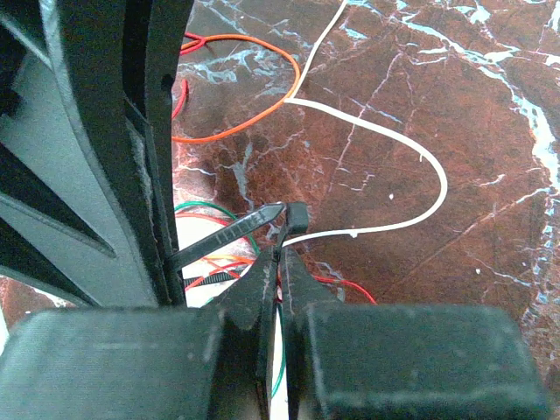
**Question:** How far off is point (182, 118) from whoever took this picture?
A. 0.058 meters B. 0.106 meters C. 0.196 meters
**Answer:** C. 0.196 meters

**Question:** Which has the lower depth value, point (531, 60) or point (94, 272)?
A. point (531, 60) B. point (94, 272)
**Answer:** B. point (94, 272)

**Question:** Point (166, 91) and point (497, 132): which of them is farther from the lens?
A. point (166, 91) B. point (497, 132)
**Answer:** B. point (497, 132)

**Question:** please estimate depth for point (320, 94)
A. 0.317 meters B. 0.177 meters C. 0.055 meters D. 0.099 meters
**Answer:** B. 0.177 meters

**Question:** If I'm looking through this camera, how far away is point (84, 48)?
A. 0.047 meters B. 0.032 meters C. 0.068 meters
**Answer:** C. 0.068 meters

**Question:** How far is it from point (497, 132) over to point (320, 94)?
A. 0.039 meters B. 0.084 meters
**Answer:** B. 0.084 meters

**Question:** how far between point (94, 272) and point (182, 118)
A. 0.120 meters B. 0.068 meters C. 0.022 meters D. 0.038 meters
**Answer:** A. 0.120 meters

